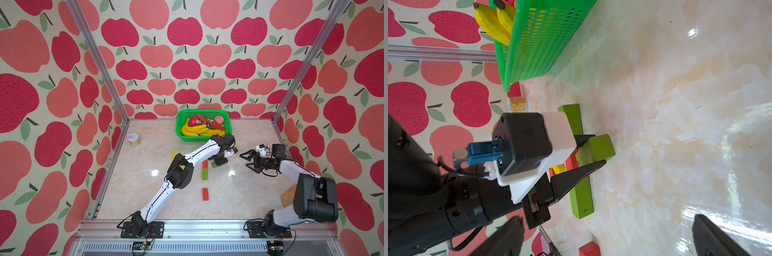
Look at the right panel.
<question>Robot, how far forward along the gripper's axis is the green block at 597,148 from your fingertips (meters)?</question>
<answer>0.131</answer>
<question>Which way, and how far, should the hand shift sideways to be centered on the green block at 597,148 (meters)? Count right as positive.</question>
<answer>-0.012</answer>
